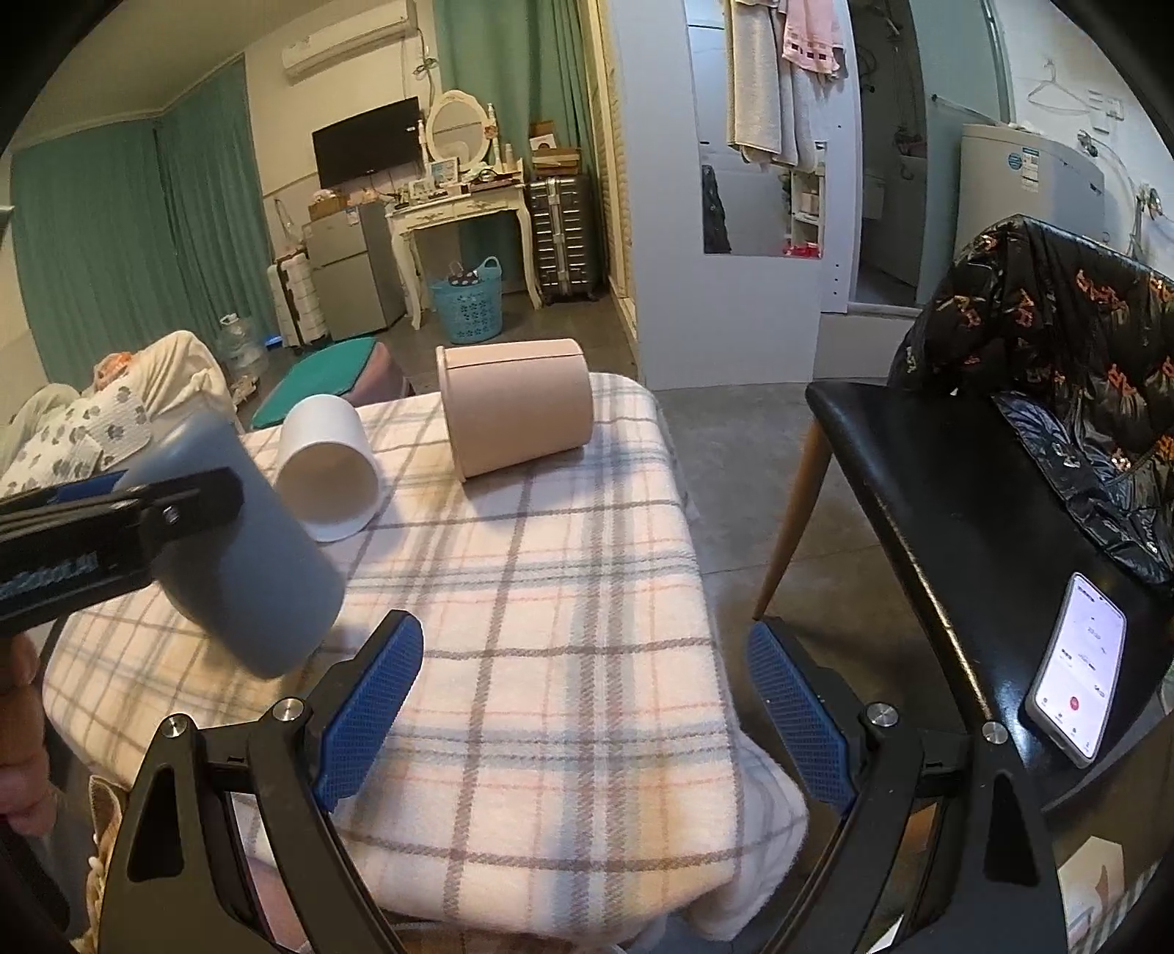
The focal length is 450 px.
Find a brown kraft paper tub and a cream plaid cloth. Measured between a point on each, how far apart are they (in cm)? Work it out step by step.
Brown kraft paper tub: pixel (519, 402), depth ≈ 25.3 cm
Cream plaid cloth: pixel (569, 780), depth ≈ 14.4 cm
Offset in the image plane ≈ 16.2 cm
Depth offset = 25.3 - 14.4 = 10.9 cm
Distance = √(offset in the image plane² + depth offset²) = √(16.2² + 10.9²) = 19.5 cm
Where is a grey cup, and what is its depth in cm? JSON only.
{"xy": [254, 584], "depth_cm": 13.6}
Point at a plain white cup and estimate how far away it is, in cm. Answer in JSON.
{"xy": [328, 481], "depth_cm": 24.7}
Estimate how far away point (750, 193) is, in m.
1.036
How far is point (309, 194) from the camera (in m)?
2.055
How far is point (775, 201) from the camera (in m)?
1.047
